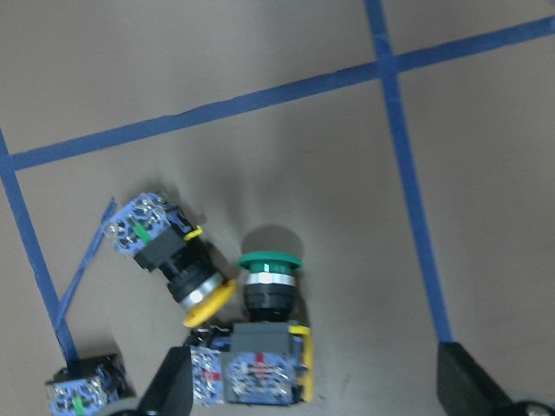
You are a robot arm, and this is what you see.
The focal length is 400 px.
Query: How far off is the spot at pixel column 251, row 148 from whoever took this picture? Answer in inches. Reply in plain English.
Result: The spot at pixel column 251, row 148 lies at roughly 9.5 inches from the camera.
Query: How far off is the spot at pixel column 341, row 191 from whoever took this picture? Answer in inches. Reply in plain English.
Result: The distance between the lens and the spot at pixel column 341, row 191 is 9.6 inches.
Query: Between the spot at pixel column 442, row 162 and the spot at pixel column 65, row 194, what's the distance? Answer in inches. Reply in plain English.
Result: The spot at pixel column 65, row 194 lies at a distance from the spot at pixel column 442, row 162 of about 9.1 inches.
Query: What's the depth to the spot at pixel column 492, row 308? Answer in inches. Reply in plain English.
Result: Judging by eye, the spot at pixel column 492, row 308 is 10.0 inches from the camera.
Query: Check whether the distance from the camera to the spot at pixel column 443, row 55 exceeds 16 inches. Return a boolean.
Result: false
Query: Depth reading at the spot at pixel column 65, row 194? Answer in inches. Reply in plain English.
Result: In this image, the depth of the spot at pixel column 65, row 194 is roughly 9.8 inches.
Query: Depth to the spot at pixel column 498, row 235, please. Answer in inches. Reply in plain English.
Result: The camera is separated from the spot at pixel column 498, row 235 by 9.7 inches.
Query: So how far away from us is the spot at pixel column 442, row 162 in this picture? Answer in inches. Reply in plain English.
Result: From the viewpoint of this photo, the spot at pixel column 442, row 162 is 9.5 inches away.
